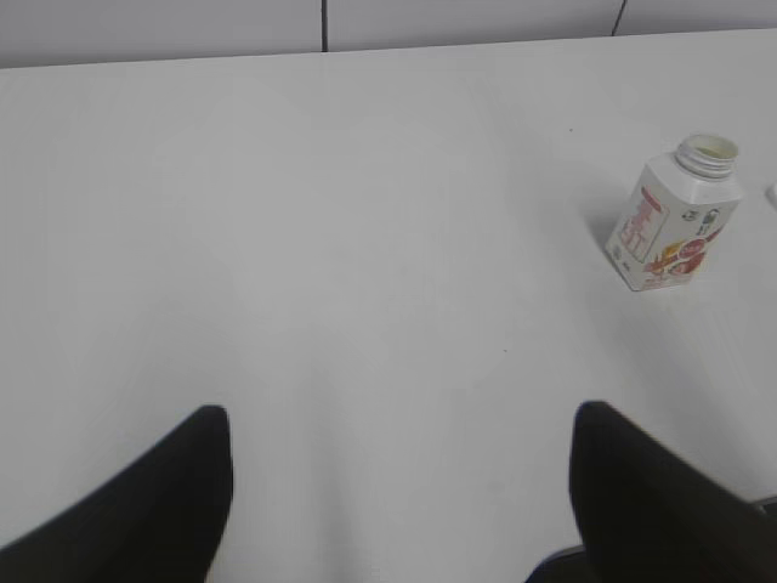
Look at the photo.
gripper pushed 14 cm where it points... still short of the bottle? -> yes
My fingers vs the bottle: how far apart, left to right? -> right by 19.3 cm
